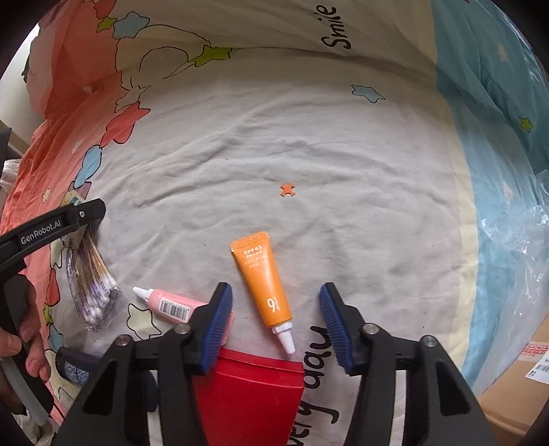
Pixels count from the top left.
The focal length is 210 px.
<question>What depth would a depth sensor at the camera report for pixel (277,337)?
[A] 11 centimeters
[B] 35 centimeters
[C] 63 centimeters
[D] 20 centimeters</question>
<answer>[A]</answer>
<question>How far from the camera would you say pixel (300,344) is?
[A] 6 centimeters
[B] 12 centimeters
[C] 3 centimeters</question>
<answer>[B]</answer>
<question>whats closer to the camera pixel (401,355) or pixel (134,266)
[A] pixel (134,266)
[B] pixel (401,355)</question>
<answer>[B]</answer>
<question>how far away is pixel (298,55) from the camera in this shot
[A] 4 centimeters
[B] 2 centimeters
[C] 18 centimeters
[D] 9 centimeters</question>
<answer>[C]</answer>
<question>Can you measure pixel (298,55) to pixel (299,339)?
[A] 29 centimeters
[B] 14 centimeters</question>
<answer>[A]</answer>
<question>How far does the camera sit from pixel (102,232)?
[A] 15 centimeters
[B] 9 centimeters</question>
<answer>[A]</answer>
